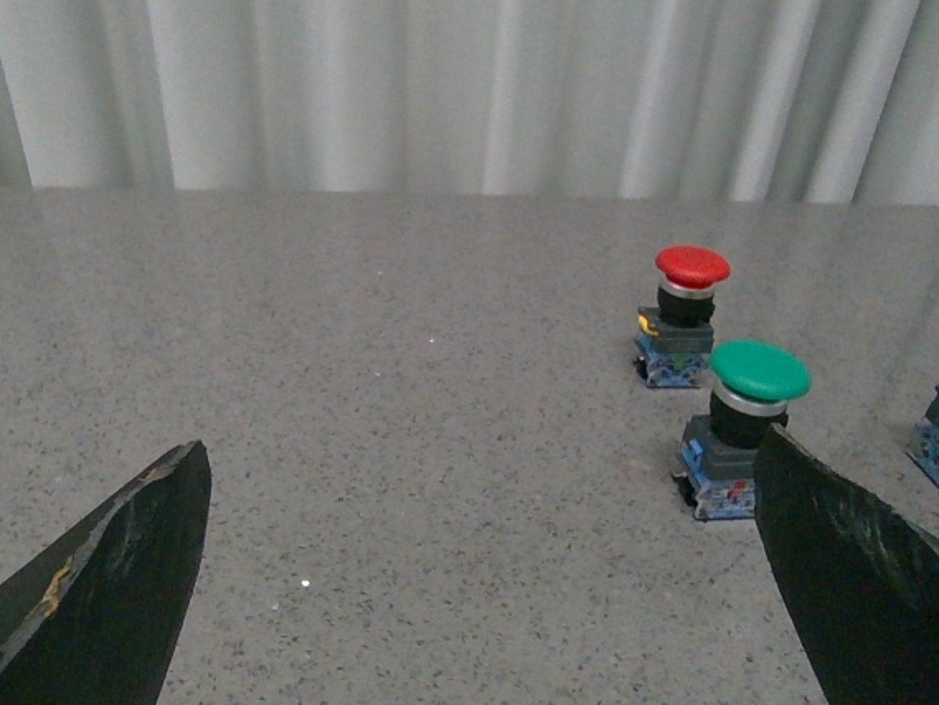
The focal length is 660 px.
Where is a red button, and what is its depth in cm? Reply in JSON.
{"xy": [695, 268], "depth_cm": 34.7}
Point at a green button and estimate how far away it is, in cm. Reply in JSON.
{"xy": [764, 373], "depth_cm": 26.3}
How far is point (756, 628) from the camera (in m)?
0.246
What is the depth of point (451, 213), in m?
0.625
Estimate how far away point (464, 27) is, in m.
0.615
